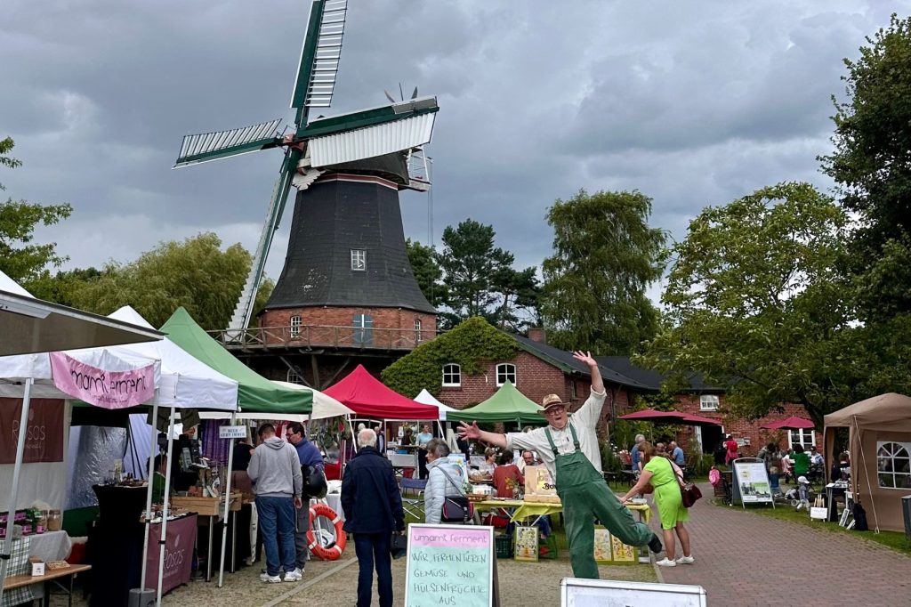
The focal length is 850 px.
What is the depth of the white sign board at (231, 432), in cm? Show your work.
Edges: (218, 432), (246, 432)
Real span ≈ 33.5 cm
Span in pixels = 246 - 218 = 28 px
Depth = focal length * real span / span in pixels = 850 * 33.5 / 28 = 1017.0 cm
